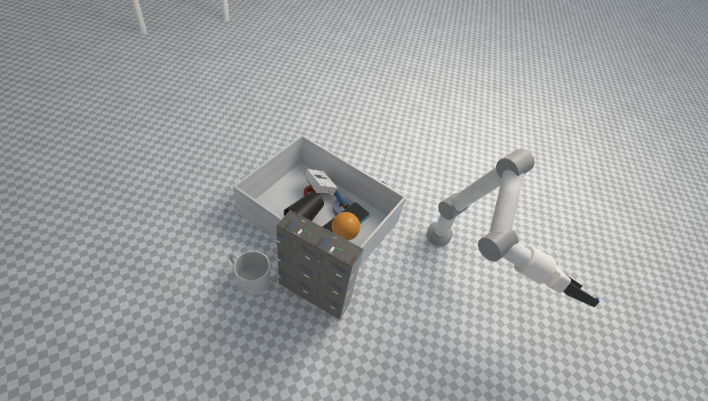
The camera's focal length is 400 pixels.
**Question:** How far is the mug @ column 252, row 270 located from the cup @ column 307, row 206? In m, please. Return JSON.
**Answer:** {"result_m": 0.24}

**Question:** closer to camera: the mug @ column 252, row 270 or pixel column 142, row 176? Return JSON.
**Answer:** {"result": "mug @ column 252, row 270"}

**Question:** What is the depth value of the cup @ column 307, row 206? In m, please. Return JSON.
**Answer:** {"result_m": 1.16}

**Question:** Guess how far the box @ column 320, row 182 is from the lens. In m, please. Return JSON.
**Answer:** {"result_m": 1.22}

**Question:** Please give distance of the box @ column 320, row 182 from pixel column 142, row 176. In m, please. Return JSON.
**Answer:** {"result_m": 0.57}

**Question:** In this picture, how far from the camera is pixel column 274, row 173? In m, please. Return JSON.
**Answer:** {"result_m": 1.27}

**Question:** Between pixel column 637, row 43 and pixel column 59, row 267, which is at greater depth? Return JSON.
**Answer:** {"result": "pixel column 637, row 43"}

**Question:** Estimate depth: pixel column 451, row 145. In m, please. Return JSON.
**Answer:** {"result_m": 1.54}

